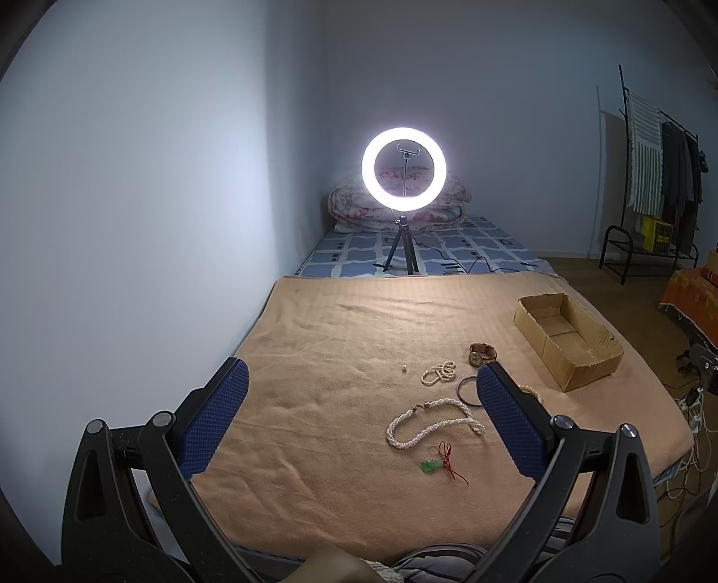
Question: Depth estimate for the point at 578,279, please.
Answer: 1507 millimetres.

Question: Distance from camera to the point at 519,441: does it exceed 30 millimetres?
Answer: yes

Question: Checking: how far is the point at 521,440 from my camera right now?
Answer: The camera is 66 millimetres from the point at 521,440.

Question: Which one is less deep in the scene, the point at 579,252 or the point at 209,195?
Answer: That's the point at 209,195.

